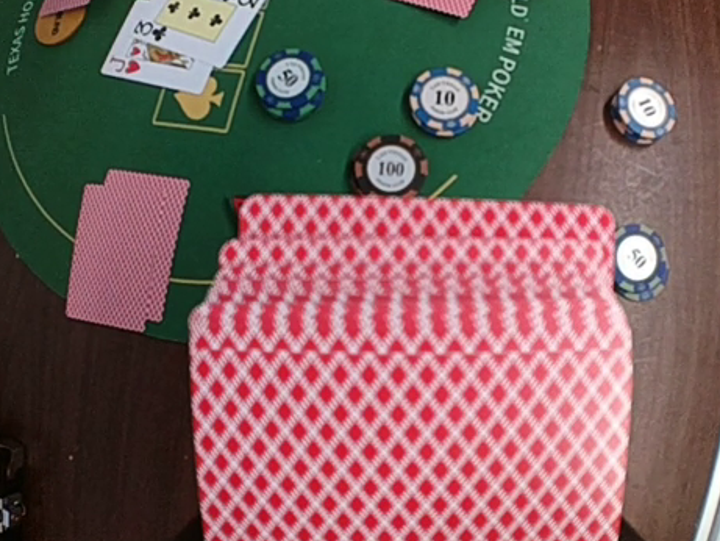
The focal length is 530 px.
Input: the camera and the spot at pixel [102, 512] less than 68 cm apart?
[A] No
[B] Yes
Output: B
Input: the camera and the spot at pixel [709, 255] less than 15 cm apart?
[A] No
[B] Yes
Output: A
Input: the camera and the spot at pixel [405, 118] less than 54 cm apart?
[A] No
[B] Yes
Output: B
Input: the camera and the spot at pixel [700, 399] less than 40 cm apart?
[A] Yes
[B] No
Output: A
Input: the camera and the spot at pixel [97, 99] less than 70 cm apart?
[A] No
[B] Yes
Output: B
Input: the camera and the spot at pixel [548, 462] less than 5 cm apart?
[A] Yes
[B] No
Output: B
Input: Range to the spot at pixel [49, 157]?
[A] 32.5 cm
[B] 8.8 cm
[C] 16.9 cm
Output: A
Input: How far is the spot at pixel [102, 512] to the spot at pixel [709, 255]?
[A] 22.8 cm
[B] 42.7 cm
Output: B
